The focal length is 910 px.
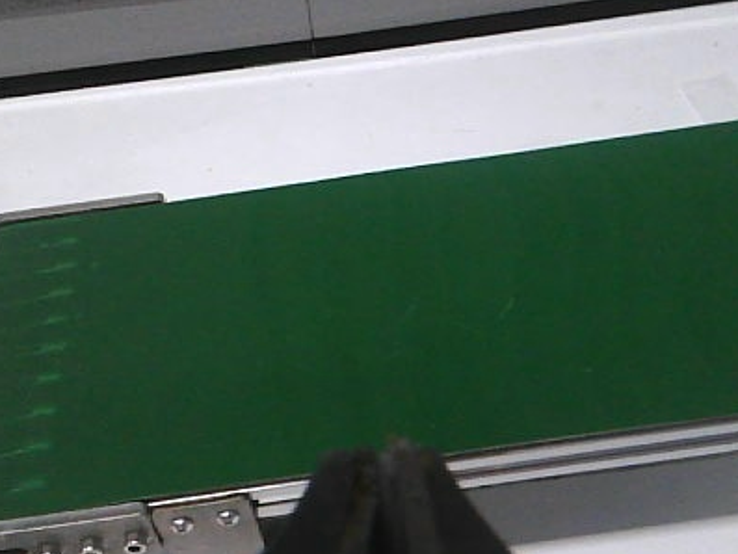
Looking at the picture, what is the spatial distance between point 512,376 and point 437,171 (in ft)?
0.376

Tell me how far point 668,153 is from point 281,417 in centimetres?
20.6

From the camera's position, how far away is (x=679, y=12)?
1.933 feet

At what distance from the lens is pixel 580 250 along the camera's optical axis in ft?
1.196

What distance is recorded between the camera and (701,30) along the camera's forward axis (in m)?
0.574

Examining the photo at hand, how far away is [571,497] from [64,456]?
19.7 cm

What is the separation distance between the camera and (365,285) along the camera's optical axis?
362 millimetres

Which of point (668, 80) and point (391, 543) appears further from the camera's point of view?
point (668, 80)

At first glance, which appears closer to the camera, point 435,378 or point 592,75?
point 435,378

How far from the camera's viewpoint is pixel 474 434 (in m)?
0.311

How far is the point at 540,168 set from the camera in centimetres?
39.8

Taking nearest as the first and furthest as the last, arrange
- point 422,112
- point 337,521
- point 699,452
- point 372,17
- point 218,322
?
point 337,521, point 699,452, point 218,322, point 422,112, point 372,17

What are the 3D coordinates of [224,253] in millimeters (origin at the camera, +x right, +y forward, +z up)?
(-60, 381, 10)

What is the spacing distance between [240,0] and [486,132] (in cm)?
16.9

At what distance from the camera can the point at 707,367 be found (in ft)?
1.052

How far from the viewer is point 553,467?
0.311 m

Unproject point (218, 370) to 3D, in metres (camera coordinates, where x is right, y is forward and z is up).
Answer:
(-0.056, 0.339, -0.035)

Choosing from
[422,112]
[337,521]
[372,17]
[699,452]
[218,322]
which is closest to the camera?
[337,521]

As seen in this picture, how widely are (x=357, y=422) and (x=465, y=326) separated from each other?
58 mm

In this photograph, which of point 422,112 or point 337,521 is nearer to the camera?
point 337,521

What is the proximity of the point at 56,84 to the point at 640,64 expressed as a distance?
363 millimetres

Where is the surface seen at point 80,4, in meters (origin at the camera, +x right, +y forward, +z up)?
(-0.169, 0.543, 0.159)

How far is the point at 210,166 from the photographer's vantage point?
52.3cm
